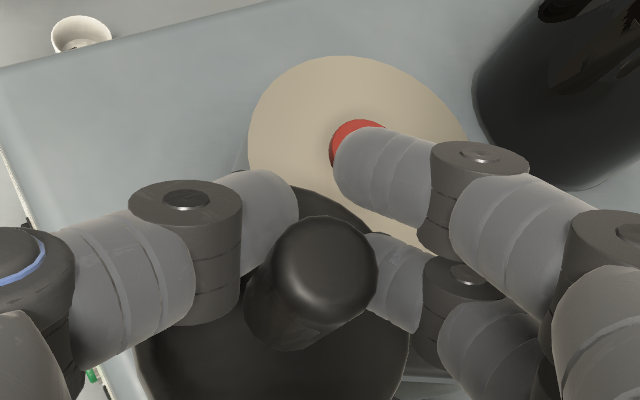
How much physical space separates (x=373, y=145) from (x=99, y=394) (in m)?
0.351

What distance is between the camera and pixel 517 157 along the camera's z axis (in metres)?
0.127

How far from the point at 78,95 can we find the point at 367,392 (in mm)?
207

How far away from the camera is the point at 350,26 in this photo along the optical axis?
35.4 cm

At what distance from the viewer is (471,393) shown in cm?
12.2

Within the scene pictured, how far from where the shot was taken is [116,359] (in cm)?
24.2

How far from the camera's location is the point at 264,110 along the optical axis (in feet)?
0.747

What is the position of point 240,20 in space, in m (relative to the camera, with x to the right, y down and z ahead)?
(-0.046, -0.103, 0.330)

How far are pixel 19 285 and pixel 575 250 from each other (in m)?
0.086

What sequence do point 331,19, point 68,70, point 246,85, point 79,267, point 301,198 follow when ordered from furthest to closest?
point 331,19
point 246,85
point 68,70
point 301,198
point 79,267

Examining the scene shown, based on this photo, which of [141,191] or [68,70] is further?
[68,70]

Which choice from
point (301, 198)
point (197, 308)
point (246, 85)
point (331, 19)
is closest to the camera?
point (197, 308)

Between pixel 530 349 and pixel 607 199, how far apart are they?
28.4 cm

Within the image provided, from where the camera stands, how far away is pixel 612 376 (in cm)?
6.6

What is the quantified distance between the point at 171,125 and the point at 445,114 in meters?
0.136

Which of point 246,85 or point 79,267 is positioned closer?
point 79,267

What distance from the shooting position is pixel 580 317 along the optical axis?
0.080 metres

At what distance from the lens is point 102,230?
0.349 feet

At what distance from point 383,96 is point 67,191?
0.149 meters

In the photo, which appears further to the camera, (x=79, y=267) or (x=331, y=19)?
(x=331, y=19)

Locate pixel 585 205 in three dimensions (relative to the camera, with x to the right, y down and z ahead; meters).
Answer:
(0.048, 0.001, 0.103)

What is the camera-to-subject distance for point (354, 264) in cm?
12.9

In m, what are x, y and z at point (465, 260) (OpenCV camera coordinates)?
(0.030, 0.012, 0.119)
